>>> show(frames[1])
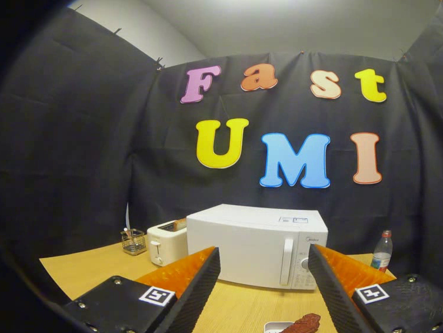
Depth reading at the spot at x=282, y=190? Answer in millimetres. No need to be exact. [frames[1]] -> ~866 mm.
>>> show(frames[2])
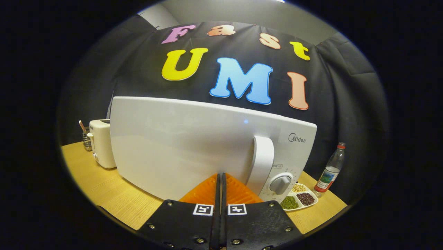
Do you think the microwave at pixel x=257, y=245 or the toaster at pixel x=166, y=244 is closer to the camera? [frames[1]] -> The microwave.
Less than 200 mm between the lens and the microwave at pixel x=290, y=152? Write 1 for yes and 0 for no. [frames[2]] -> 1
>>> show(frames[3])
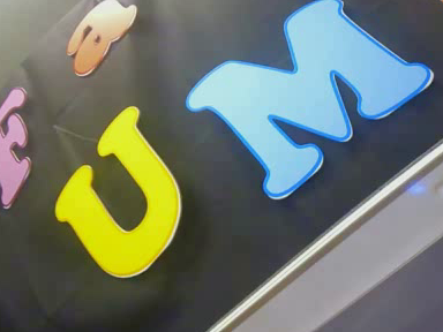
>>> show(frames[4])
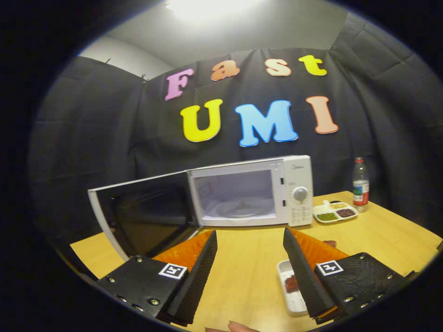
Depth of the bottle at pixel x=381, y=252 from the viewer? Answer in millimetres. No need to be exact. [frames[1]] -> ~345 mm.
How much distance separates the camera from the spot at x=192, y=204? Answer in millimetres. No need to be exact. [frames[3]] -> ~650 mm.
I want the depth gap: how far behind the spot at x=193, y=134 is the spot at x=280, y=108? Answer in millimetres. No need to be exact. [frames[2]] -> ~435 mm.
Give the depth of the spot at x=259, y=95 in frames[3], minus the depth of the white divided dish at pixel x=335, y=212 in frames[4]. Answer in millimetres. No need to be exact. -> 262 mm.
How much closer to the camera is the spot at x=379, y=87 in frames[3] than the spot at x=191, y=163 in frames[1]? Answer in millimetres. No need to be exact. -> 524 mm.
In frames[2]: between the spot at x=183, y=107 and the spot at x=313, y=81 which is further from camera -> The spot at x=313, y=81.
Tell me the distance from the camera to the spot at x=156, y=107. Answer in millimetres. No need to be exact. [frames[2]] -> ~128 mm.
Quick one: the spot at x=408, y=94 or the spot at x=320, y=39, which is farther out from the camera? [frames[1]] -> The spot at x=320, y=39.
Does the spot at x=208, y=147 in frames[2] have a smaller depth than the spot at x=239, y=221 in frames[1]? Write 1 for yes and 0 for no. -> 1
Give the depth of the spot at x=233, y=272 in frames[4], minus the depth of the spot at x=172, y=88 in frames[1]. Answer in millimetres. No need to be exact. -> -1014 mm.
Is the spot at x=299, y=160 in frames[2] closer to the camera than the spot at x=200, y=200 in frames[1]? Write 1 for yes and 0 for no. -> 1
